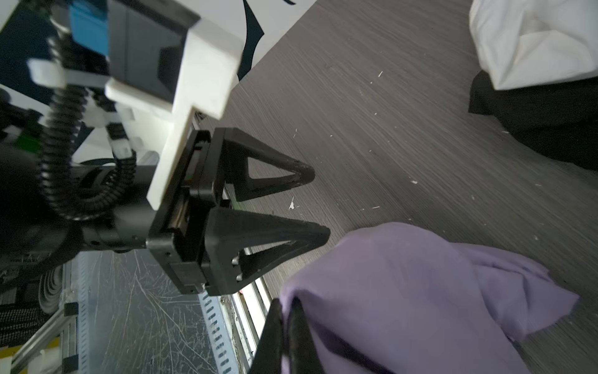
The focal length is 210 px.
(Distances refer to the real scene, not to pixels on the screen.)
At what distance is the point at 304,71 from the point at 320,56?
4.0 centimetres

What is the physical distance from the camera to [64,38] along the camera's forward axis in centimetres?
8.8

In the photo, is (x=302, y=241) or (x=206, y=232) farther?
(x=302, y=241)

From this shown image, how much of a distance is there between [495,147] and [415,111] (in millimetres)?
100

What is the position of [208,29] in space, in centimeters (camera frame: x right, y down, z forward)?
(-3.3, -6.3, 8.8)

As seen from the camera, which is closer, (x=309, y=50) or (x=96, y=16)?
(x=96, y=16)

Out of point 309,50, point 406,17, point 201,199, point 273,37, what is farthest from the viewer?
point 273,37

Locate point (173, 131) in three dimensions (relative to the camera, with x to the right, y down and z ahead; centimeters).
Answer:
(-5.5, -2.7, 10.3)

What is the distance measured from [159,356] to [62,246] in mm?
368

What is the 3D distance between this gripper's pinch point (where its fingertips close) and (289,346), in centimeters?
2.8

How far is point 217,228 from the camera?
111 millimetres

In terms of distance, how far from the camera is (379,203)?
0.944 feet

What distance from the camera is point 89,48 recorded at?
90mm

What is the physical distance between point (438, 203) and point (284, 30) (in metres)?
0.52

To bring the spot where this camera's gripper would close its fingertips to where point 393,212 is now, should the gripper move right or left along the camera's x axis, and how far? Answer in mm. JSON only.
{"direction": "right", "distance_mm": 144}

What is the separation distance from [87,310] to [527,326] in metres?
0.79

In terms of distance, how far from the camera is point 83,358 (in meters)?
0.47

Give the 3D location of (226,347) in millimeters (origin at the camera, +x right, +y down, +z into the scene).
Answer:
(-93, 232, 329)

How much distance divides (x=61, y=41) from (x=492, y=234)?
367mm

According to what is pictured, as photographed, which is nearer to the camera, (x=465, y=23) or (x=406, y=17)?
(x=465, y=23)

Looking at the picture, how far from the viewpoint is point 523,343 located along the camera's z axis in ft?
0.66

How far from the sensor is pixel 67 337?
1.704 ft

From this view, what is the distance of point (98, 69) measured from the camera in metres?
0.10

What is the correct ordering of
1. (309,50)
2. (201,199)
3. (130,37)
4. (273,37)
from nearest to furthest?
(130,37) < (201,199) < (309,50) < (273,37)

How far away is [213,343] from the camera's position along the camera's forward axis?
0.34 metres

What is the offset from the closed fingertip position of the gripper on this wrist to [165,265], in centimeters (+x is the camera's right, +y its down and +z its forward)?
(-6.8, -1.0, 2.6)

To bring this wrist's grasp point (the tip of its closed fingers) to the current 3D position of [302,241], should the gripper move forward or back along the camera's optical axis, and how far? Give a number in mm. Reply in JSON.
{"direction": "forward", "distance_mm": 46}
